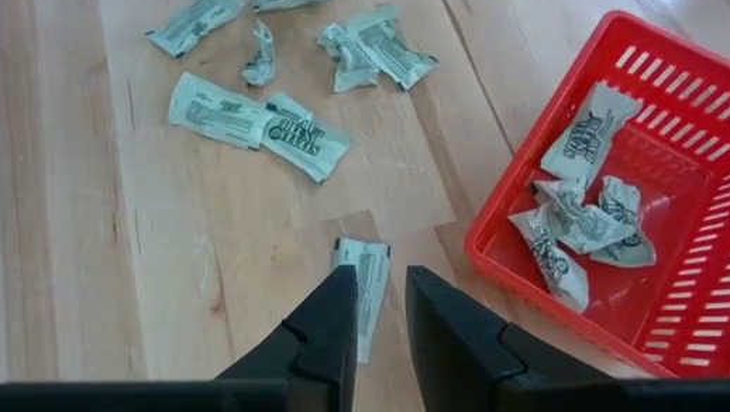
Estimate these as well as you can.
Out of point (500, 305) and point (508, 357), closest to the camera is point (508, 357).
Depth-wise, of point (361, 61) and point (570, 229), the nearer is point (570, 229).
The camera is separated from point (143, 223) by 25.1cm.
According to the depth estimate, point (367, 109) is 27.7cm from the camera.
